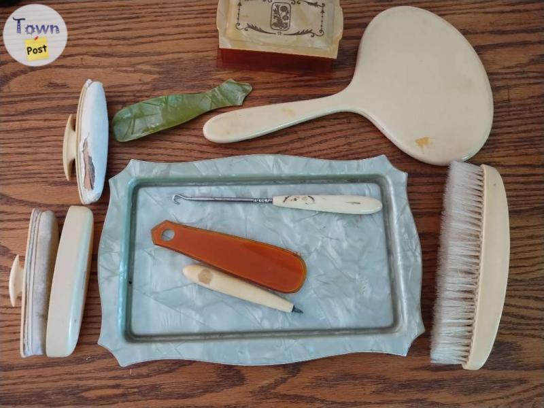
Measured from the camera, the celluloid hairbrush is 62.3 cm away.
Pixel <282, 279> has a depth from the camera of 63.5 cm.
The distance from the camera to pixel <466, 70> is 69.6 cm.
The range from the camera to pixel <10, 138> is 68.5 cm.
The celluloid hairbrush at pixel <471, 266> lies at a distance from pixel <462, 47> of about 21.7 cm.
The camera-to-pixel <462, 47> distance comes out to 70.2 cm.
